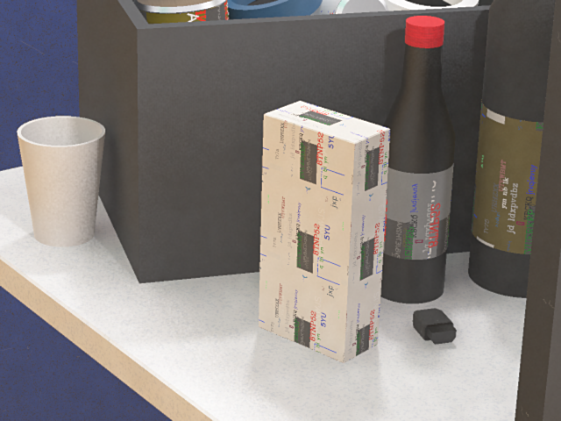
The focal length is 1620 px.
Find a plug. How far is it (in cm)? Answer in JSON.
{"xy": [434, 325], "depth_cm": 126.8}
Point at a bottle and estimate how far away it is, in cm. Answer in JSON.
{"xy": [418, 172], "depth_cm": 128.4}
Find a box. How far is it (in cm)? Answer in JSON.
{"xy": [323, 229], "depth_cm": 120.8}
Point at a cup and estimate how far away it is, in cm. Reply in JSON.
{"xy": [62, 177], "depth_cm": 138.0}
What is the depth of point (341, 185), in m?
1.183
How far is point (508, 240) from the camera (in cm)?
133.0
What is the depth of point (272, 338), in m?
1.269
